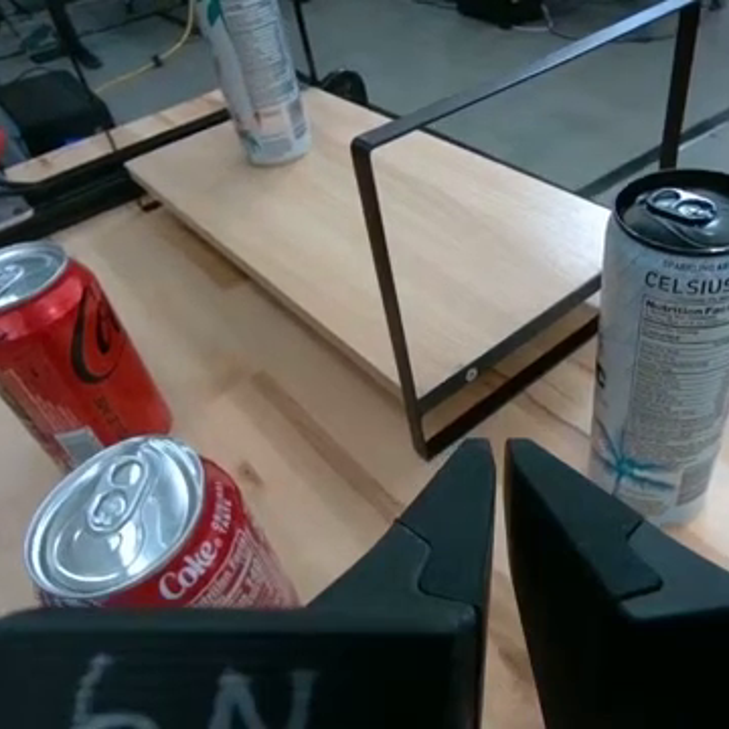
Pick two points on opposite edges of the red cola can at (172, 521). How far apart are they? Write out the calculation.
Actual size ~ 6.4 cm
Endpoints: (33, 521), (252, 521)
Apparent size = 252 - 33 = 219 px
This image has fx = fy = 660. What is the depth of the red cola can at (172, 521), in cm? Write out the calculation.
Distance from the camera = focal length * actual size / apparent size = 660 * 6.4 / 219 = 19.3 cm
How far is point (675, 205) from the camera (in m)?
0.225
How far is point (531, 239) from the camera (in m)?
0.415
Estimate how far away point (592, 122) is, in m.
2.485
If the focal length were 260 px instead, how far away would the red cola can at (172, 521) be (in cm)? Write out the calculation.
Distance from the camera = focal length * actual size / apparent size = 260 * 6.4 / 219 = 7.6 cm
